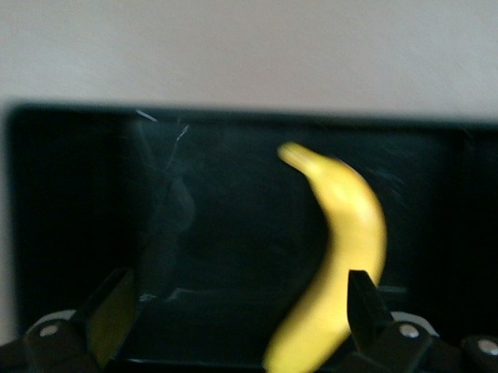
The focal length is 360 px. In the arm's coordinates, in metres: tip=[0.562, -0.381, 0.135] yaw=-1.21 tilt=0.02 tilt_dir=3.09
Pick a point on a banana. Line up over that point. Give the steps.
Banana: at (344, 243)
Spot straight below the gripper: (252, 211)
Gap right in the picture ≈ 0.067 m
Gap up in the picture ≈ -0.015 m
Picture right, in the arm's axes = (cos(yaw), sin(yaw)) = (cos(-1.21), sin(-1.21)) = (0.353, -0.936)
Picture up, in the arm's axes = (-sin(yaw), cos(yaw)) = (0.936, 0.353)
Move = gap right × picture right + gap up × picture up = 0.067 × (0.353, -0.936) + (-0.015) × (0.936, 0.353) = (0.010, -0.068) m
Target = tip + move = (0.562, -0.381) + (0.010, -0.068) = (0.572, -0.449) m
Distance to move = √(0.010² + (-0.068)²) = 0.069 m
Lined up already (within 0.02 m)? 0.069 ≥ 0.02, so no
